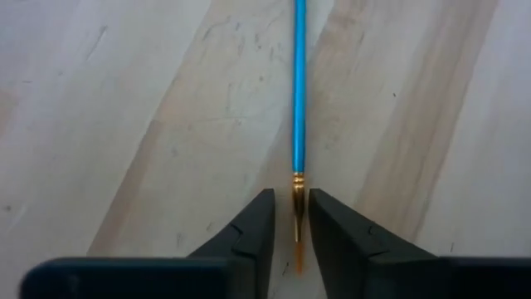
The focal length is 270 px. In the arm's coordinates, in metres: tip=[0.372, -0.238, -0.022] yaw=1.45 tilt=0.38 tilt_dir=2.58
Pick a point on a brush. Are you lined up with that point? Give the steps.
Brush: at (298, 91)
Where the gripper would land: (292, 199)
Offset right in the picture ≈ 0.000 m
Offset up in the picture ≈ 0.042 m
Picture right, in the arm's axes = (cos(yaw), sin(yaw)) = (cos(1.45), sin(1.45)) = (0.121, 0.993)
Picture up, in the arm's axes = (-sin(yaw), cos(yaw)) = (-0.993, 0.121)
Move = offset right × picture right + offset up × picture up = 0.000 × (0.121, 0.993) + 0.042 × (-0.993, 0.121) = (-0.042, 0.005) m
Target = tip + move = (0.372, -0.238) + (-0.042, 0.005) = (0.330, -0.233) m
Length of the move = √((-0.042)² + 0.005²) = 0.042 m
Lined up (within 0.02 m)? 0.042 ≥ 0.02, so no
